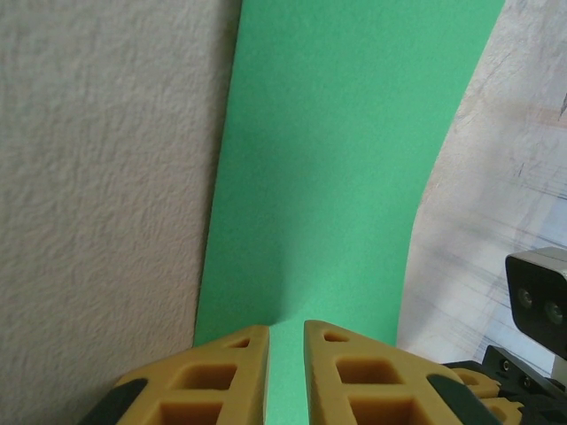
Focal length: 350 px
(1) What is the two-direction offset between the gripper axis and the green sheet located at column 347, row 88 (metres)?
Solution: Right 0.014 metres / up 0.062 metres.
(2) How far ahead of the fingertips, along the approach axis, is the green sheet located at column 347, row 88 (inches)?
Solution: Around 0.5 inches.
